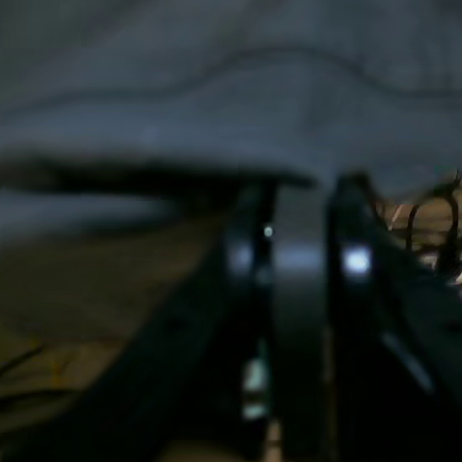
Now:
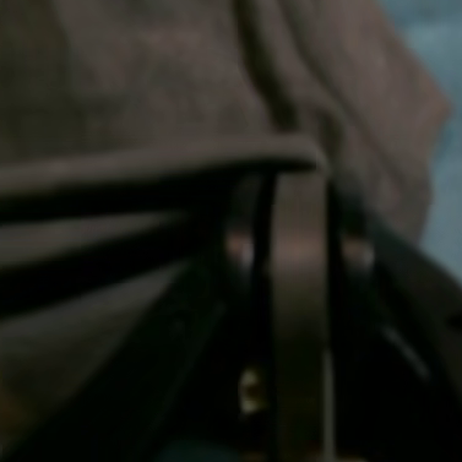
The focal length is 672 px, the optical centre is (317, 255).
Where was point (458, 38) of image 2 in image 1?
out of view
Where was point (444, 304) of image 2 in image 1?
on the gripper
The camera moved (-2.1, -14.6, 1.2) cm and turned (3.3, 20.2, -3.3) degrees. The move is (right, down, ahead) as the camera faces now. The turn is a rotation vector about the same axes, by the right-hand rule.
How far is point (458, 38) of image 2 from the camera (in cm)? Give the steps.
Same point in image 1: out of view, so can't triangulate
Depth by eye ~ 19.1 cm
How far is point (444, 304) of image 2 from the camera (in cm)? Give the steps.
Same point in image 1: it moves with the camera, so can't triangulate
Depth by eye ~ 8.3 cm
